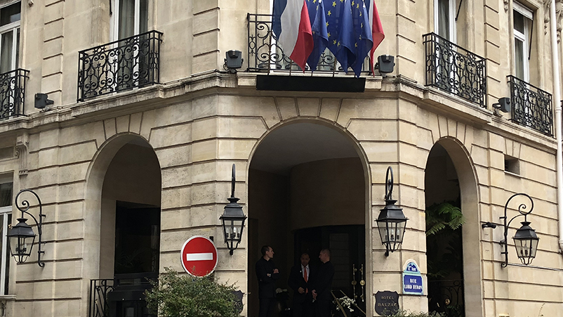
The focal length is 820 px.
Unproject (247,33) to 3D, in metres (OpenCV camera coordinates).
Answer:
(-0.60, -2.20, 14.43)

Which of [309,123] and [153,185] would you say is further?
[153,185]

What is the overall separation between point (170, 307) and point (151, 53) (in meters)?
5.09

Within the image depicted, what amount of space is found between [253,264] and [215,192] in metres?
6.12

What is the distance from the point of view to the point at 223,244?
1368 cm

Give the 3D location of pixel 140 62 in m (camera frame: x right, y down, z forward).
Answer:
(-2.66, -1.79, 15.37)

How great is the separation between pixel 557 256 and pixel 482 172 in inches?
135

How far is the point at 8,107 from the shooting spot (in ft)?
57.6

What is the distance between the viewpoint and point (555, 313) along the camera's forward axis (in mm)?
18065

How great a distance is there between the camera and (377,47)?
14387mm

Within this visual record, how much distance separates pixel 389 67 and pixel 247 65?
99.2 inches

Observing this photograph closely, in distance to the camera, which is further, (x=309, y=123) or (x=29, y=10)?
(x=29, y=10)

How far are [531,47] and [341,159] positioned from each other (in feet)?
17.7

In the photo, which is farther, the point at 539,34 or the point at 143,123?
the point at 539,34

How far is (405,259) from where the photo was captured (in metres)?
14.2

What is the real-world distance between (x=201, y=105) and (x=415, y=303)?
5.12m

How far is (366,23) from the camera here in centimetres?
1361

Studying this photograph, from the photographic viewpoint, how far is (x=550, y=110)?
19.1 meters

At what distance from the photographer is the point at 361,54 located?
13.8 meters

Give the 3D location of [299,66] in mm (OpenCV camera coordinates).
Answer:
(305, -1564, 13898)

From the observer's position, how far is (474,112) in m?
16.1
